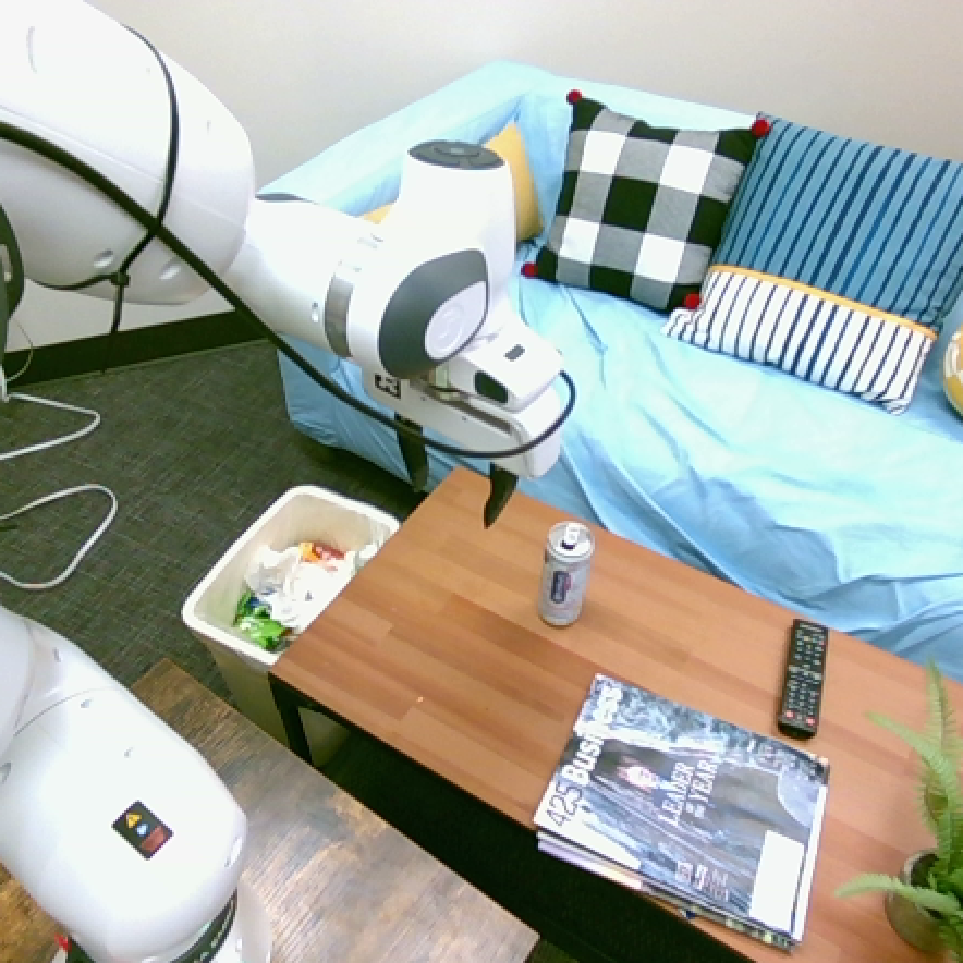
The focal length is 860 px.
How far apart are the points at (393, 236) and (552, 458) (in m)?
0.243
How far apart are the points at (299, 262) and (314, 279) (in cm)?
1.8
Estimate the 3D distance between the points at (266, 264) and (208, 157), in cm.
24.0
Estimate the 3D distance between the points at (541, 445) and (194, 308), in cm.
35.9
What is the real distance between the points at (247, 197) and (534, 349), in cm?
35.7
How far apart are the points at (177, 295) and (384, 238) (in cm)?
22.4
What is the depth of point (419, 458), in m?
0.835
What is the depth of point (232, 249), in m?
0.377
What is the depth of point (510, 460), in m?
0.735
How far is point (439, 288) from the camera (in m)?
0.559
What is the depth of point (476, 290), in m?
0.585
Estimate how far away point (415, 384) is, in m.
0.760
